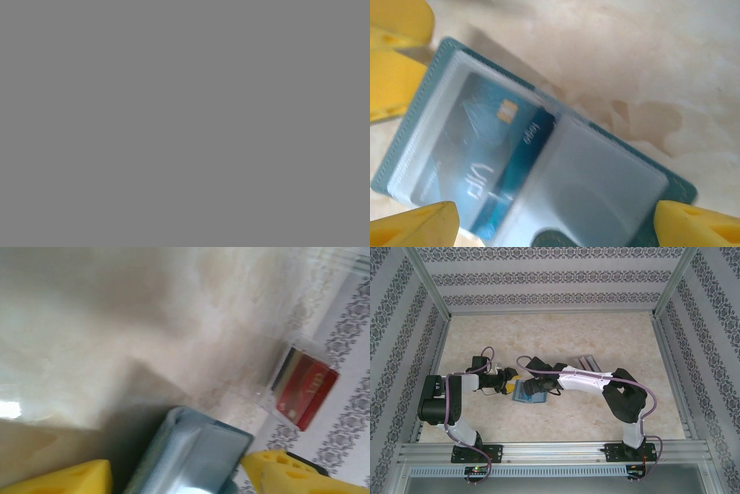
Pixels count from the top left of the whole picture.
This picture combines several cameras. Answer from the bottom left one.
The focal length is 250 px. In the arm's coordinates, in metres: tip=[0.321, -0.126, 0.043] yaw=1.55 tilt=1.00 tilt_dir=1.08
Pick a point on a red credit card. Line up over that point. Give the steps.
Red credit card: pixel (307, 391)
Spot straight below the gripper: (163, 457)
Error right in the image ≈ 0.227 m
Error up in the image ≈ -0.158 m (measured parallel to the ground, though from here the point appears above the landing spot)
Image right, in the arm's axes = (cos(yaw), sin(yaw)) = (cos(1.55), sin(1.55)) = (0.021, 1.000)
Image up, in the arm's axes = (-sin(yaw), cos(yaw)) = (-1.000, 0.021)
Move = error right × image right + error up × image up = 0.227 × (0.021, 1.000) + (-0.158) × (-1.000, 0.021) = (0.163, 0.224) m
Goal = tip + move = (0.321, -0.126) + (0.163, 0.224) = (0.484, 0.098) m
Length of the move = √(0.163² + 0.224²) = 0.277 m
Lined up to begin with (within 0.02 m)? 0.277 ≥ 0.02, so no
